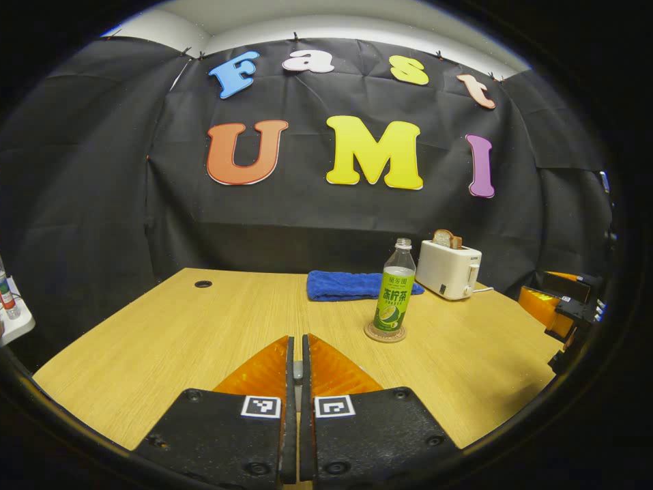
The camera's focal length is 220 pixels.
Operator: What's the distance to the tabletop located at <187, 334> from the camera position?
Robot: approx. 316 mm
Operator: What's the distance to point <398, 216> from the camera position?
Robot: approx. 733 mm
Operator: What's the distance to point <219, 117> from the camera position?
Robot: approx. 673 mm
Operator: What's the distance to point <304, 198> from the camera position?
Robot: approx. 716 mm
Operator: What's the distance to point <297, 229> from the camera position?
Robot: approx. 721 mm
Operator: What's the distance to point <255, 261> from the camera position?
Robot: approx. 736 mm
